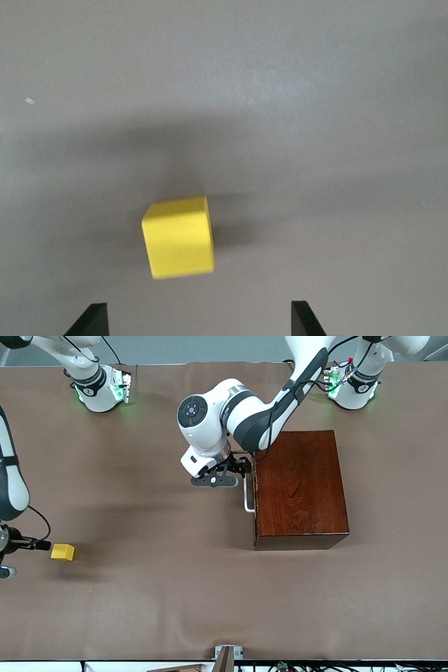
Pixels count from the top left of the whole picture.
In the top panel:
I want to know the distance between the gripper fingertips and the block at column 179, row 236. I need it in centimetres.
8.0 centimetres

